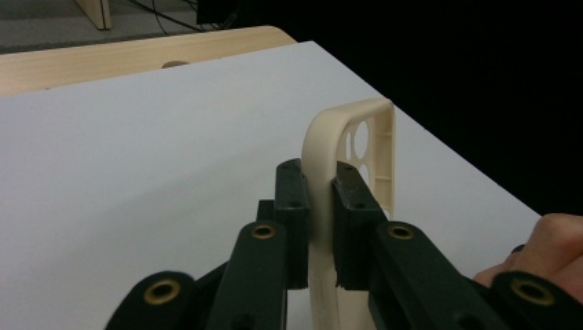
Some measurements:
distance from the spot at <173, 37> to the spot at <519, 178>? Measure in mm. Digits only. 904
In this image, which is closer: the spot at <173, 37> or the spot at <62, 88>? spot at <62, 88>
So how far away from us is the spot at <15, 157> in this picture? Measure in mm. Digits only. 237
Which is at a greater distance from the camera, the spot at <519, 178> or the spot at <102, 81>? spot at <519, 178>
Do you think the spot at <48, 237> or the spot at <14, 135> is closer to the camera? spot at <48, 237>
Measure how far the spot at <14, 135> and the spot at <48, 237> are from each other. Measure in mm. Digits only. 106
